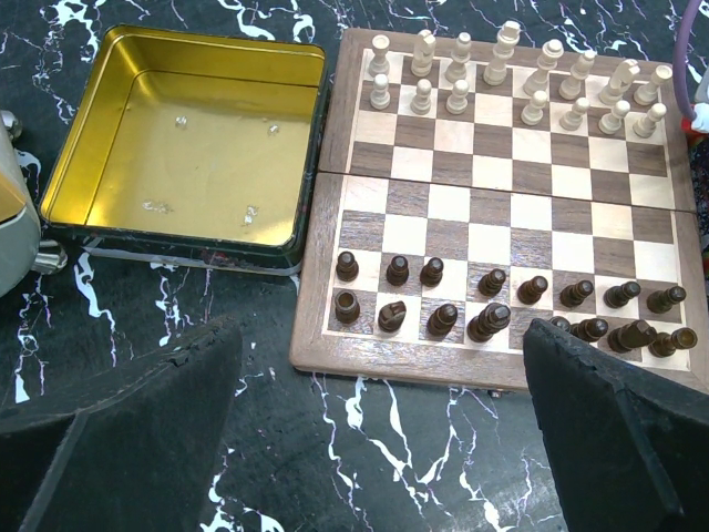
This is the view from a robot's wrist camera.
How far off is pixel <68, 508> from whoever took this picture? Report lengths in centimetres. About 7.1 cm.
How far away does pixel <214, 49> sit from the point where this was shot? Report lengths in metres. About 0.390 m.
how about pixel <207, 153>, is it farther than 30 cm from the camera Yes.
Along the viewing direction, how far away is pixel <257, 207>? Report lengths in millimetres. About 377 mm.
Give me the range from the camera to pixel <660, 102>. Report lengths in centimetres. About 37.7 cm.
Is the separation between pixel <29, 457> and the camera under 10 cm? Yes.
